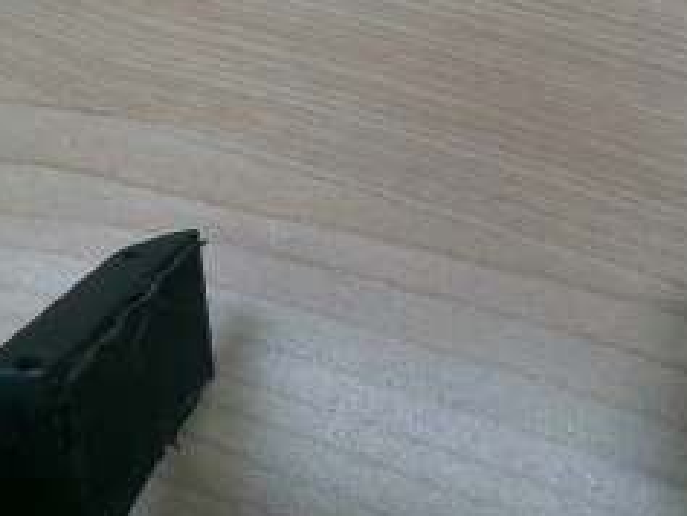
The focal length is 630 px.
Camera-wise, point (534, 401) or point (186, 97), which is closer?
point (534, 401)

Camera-wise, point (42, 100) or point (439, 514), which is closer?
point (439, 514)

Camera-wise, point (152, 453) or point (4, 239), which is closer?
point (152, 453)

Along the viewing direction, how far away is point (653, 4)? A rough figure will do.
128 mm

In three-dimensional space, how far apart are point (152, 453) and point (534, 401)? A rough figure will do.
55 mm

